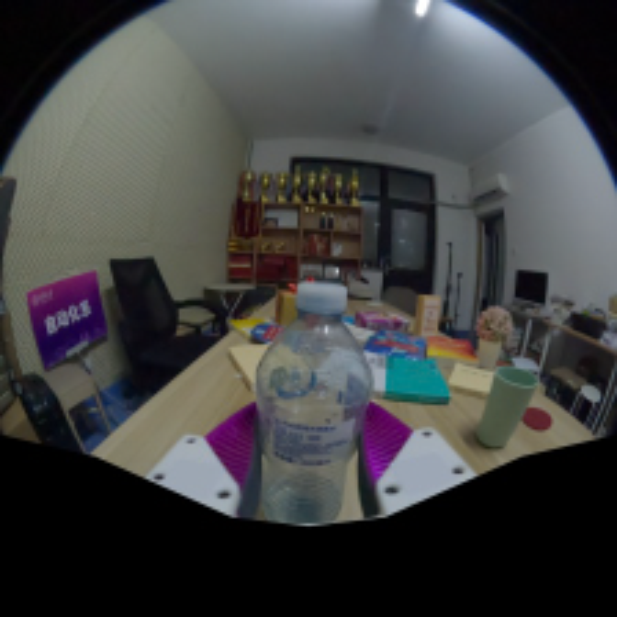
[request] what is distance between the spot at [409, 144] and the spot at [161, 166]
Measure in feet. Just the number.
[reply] 11.5
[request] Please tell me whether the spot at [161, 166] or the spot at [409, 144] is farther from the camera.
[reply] spot at [409, 144]
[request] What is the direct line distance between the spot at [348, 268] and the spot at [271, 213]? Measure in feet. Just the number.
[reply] 4.5
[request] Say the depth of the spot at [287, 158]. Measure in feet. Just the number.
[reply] 10.6
